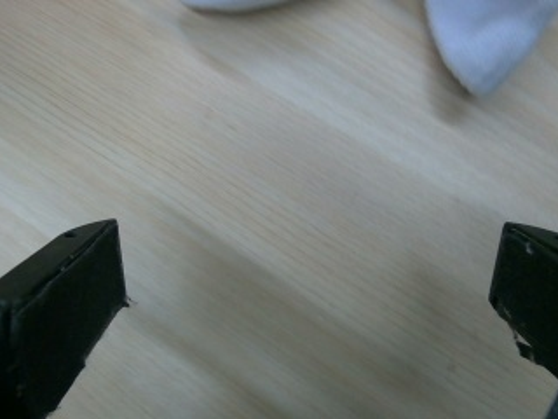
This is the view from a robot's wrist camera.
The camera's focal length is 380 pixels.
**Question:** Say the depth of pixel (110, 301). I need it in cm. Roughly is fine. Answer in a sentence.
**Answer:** The camera sees pixel (110, 301) at a depth of 8 cm.

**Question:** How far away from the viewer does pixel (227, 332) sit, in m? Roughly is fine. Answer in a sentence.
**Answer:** In camera coordinates, pixel (227, 332) has a depth of 0.12 m.

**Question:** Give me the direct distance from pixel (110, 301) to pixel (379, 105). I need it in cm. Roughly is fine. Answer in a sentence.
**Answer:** In the real scene, pixel (110, 301) and pixel (379, 105) are separated by 10 cm, point to point.

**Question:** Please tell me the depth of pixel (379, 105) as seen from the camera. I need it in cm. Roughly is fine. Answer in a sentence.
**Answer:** Along the camera's viewing axis, pixel (379, 105) is 13 cm out.

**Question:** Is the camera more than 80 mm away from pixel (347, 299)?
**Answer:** yes

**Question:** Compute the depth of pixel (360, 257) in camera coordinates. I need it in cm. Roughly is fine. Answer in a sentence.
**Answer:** From where the picture was taken, pixel (360, 257) is about 12 cm away.

